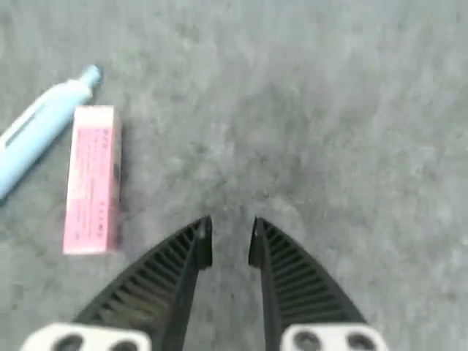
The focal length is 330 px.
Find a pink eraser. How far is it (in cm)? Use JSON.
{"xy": [91, 179], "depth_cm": 12.9}
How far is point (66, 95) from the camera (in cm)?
14.3
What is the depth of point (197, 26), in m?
0.169
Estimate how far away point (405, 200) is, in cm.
17.0
